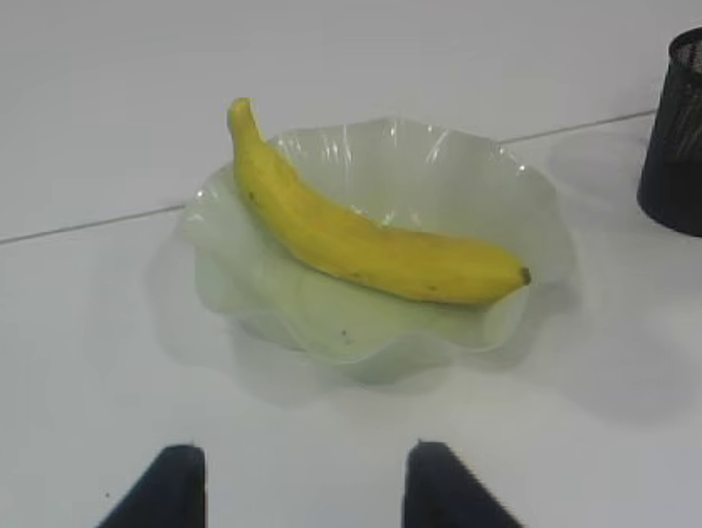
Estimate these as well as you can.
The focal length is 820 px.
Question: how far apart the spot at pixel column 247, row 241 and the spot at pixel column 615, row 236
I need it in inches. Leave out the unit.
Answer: 9.2

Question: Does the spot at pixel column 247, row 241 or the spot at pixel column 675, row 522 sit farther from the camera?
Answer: spot at pixel column 247, row 241

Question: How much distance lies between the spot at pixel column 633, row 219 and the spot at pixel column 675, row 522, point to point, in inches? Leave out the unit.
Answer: 9.0

